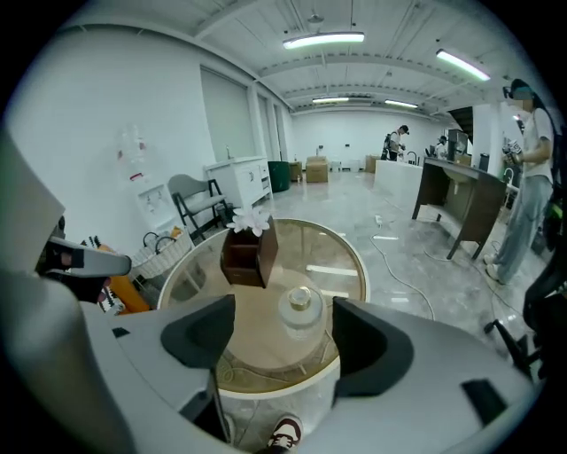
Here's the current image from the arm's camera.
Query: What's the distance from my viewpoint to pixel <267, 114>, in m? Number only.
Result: 3.098
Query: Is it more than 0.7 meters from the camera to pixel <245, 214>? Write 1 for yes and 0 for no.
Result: 0
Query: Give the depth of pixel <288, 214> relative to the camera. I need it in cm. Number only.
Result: 180.1
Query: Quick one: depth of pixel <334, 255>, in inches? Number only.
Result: 16.2
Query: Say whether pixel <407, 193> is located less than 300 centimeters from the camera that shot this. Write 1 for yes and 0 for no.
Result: 1
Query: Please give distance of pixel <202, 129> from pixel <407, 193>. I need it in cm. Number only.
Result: 336.1
